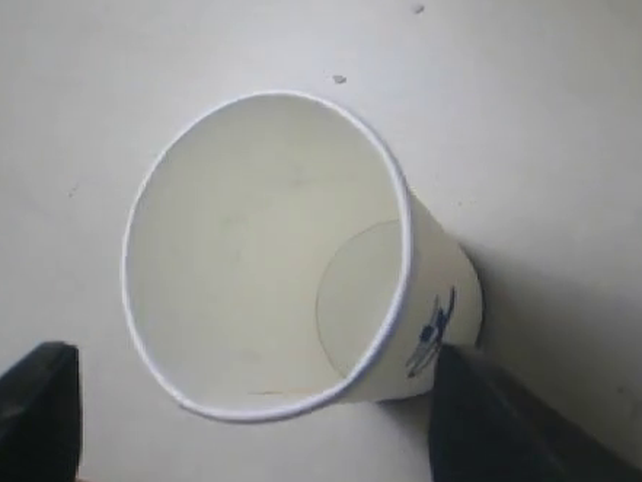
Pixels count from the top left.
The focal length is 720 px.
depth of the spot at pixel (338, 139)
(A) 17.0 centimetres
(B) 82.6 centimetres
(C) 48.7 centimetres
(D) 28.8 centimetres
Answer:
A
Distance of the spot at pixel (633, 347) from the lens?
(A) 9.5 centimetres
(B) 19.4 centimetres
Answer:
B
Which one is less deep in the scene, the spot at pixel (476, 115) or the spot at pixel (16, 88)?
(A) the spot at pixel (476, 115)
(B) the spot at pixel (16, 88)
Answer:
A
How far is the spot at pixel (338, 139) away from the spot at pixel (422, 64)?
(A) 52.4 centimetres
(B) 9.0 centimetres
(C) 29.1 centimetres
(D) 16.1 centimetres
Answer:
B
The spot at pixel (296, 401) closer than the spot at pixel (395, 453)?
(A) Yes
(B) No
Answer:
A
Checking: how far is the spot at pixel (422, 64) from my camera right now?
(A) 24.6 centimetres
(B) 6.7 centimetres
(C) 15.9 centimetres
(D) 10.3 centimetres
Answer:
A
